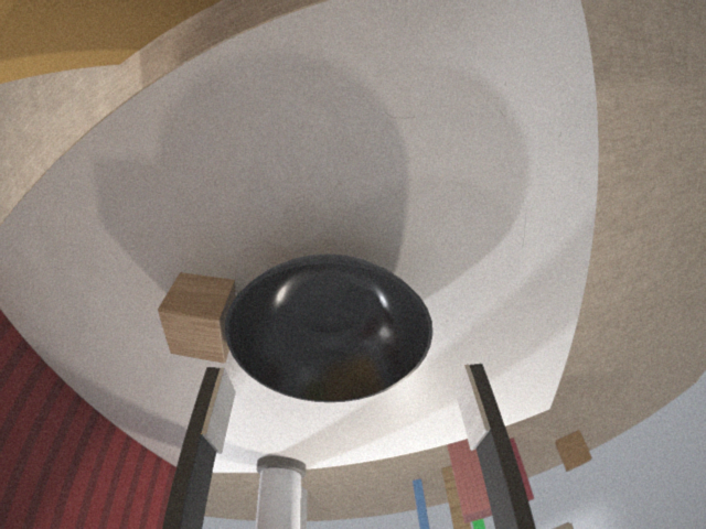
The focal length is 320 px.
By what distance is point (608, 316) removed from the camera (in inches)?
53.40

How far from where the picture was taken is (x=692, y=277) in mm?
1272

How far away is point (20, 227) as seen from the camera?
0.669ft

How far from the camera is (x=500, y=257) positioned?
0.255m

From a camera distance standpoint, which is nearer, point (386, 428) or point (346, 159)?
point (346, 159)

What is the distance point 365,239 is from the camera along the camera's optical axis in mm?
239

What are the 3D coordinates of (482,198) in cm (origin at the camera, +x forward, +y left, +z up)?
(22.4, -9.8, 5.0)

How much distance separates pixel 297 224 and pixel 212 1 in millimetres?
805

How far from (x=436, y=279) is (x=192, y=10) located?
88.3cm

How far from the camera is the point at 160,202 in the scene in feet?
0.691

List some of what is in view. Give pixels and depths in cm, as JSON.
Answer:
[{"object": "bowl", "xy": [329, 328], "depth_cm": 28.4}, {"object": "block", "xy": [198, 316], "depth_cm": 21.0}]

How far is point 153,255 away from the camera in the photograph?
0.774 feet

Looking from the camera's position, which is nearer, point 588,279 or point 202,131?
point 202,131

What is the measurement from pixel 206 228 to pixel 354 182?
11.8 centimetres

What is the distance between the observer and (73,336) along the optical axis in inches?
11.51

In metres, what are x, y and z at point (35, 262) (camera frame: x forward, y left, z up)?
(0.229, 0.356, 0.002)

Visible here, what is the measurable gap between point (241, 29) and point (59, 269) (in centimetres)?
75.1

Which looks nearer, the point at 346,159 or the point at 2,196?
the point at 346,159
